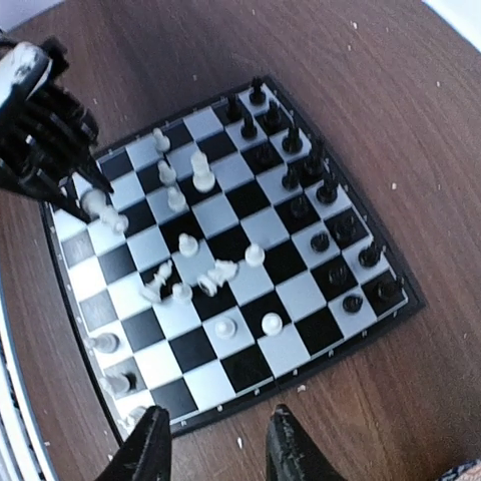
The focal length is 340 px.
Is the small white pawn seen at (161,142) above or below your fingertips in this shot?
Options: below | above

above

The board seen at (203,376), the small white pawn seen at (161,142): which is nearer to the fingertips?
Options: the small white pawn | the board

the board

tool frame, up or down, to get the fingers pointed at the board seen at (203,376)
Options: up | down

down

